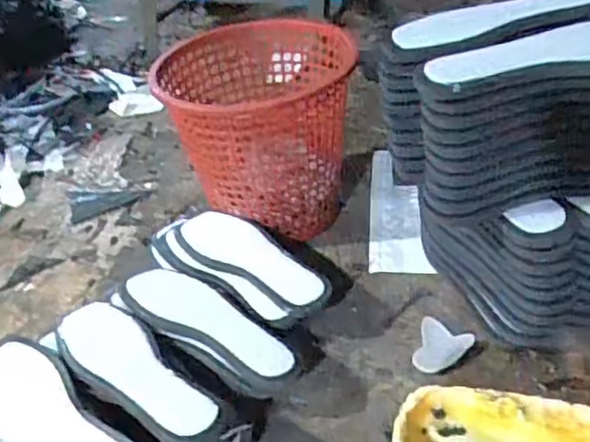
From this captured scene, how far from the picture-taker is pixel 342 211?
905mm

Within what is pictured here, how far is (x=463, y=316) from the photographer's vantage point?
2.439 feet

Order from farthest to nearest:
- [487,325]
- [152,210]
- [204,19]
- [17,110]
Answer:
[204,19]
[17,110]
[152,210]
[487,325]

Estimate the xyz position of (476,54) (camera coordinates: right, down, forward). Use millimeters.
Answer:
(165, -152, 593)

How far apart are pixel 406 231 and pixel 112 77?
2.747 ft

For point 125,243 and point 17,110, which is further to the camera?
point 17,110

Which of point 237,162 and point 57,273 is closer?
point 237,162

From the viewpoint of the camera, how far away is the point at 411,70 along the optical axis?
63.1 cm

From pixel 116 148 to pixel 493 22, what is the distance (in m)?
0.734

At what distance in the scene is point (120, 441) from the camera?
0.562 meters

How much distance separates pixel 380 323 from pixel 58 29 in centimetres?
121.2

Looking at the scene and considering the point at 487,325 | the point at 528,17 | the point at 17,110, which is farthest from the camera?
the point at 17,110

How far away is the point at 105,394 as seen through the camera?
61.2 cm

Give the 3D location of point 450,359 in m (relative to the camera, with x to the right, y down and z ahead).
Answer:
(0.164, 0.146, 0.696)

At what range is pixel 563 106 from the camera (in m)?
0.589

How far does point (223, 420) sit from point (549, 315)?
34.2 centimetres

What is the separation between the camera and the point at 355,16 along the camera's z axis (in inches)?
56.17

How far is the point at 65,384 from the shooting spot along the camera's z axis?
0.608 meters

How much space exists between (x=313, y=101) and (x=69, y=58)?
102.3cm

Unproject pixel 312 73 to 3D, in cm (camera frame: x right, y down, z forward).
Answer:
(2.6, -21.3, 93.5)

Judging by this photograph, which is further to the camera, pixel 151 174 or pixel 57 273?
pixel 151 174

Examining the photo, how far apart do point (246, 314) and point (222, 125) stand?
0.712 feet

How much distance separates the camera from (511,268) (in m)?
0.652
